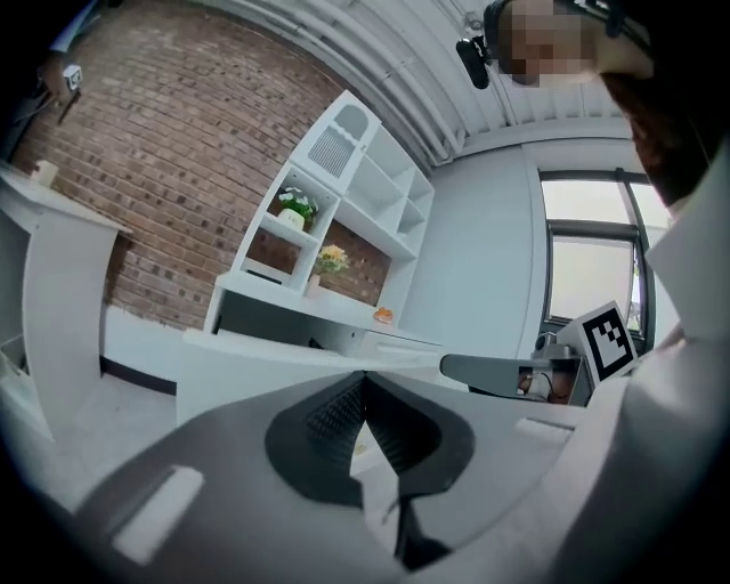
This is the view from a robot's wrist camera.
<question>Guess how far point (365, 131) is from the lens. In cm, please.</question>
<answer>Approximately 78.5 cm.</answer>
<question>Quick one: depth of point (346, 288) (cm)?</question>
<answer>124.4 cm, roughly.</answer>
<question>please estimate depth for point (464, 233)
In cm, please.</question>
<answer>Its depth is about 135.0 cm.</answer>
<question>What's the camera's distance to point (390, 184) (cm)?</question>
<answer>Depth: 99.8 cm.</answer>
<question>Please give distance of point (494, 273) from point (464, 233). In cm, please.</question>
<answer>Just about 46.1 cm.</answer>
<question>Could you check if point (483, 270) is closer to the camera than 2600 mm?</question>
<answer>Yes.</answer>
